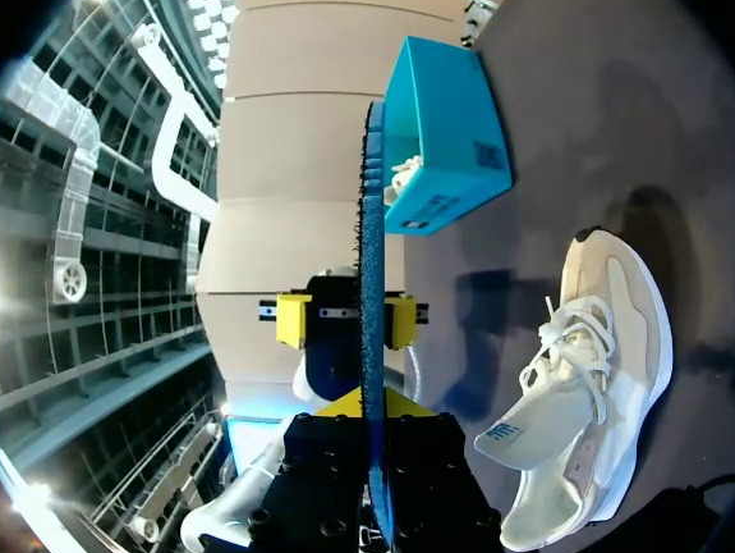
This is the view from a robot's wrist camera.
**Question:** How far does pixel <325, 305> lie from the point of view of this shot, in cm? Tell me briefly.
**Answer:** From the lens, pixel <325, 305> is about 21.5 cm away.

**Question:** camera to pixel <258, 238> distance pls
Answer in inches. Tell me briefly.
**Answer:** In camera coordinates, pixel <258, 238> has a depth of 65.0 in.

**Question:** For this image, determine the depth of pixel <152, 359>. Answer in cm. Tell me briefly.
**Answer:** In camera coordinates, pixel <152, 359> has a depth of 472.0 cm.

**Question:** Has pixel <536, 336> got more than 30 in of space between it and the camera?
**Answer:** No

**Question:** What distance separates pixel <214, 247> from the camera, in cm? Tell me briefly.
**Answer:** In this image, the depth of pixel <214, 247> is roughly 157.7 cm.

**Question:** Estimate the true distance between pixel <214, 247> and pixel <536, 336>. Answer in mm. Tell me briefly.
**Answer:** A string stretched from pixel <214, 247> to pixel <536, 336> would measure 1805 mm.

